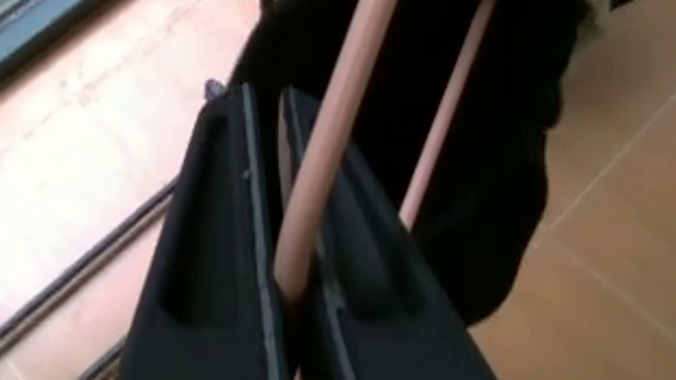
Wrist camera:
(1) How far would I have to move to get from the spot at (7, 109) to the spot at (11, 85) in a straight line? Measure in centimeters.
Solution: 5.8 cm.
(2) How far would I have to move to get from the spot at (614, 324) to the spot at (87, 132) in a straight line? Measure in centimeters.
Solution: 100.2 cm.
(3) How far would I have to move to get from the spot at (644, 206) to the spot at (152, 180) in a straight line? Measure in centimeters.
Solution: 88.2 cm.
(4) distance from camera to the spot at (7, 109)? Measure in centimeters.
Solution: 136.8 cm.
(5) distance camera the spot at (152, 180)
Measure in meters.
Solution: 1.310 m.
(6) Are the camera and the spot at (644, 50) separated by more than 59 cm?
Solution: Yes.
